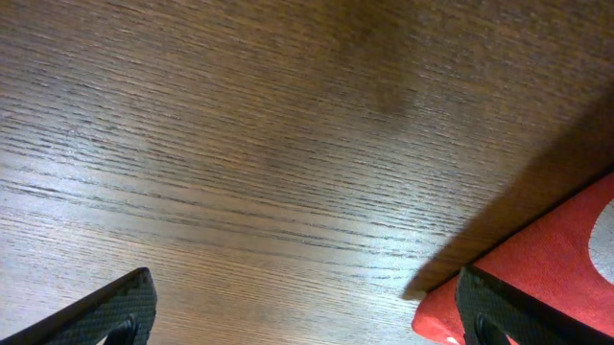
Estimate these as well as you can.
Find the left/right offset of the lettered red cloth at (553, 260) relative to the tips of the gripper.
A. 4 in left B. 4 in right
B
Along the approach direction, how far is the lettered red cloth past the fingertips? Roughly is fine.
1 in
